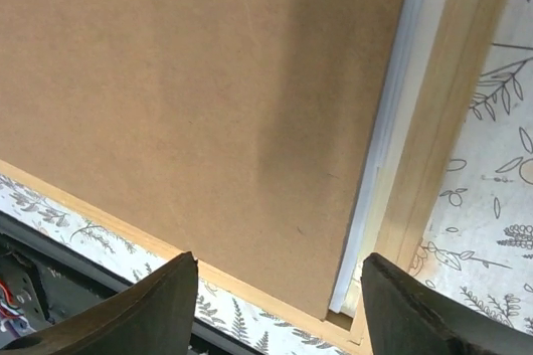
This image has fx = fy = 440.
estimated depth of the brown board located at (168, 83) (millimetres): 193
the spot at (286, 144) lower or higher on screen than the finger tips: higher
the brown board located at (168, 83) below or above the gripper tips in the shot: above
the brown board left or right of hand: left
